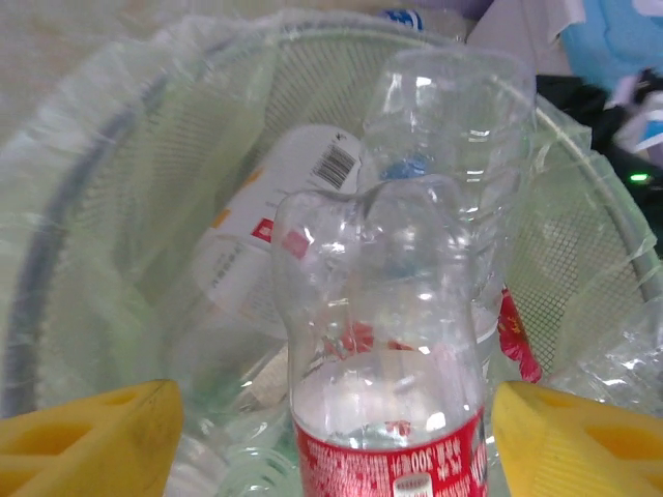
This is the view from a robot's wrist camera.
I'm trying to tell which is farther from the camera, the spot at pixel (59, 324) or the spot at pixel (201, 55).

spot at pixel (201, 55)

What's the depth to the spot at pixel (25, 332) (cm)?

10.6

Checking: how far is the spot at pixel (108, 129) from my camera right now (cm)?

12.6

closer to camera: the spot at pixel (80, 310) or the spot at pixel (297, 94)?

spot at pixel (80, 310)

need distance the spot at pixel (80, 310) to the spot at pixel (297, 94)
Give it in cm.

12.4

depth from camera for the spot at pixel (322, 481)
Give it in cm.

11.2

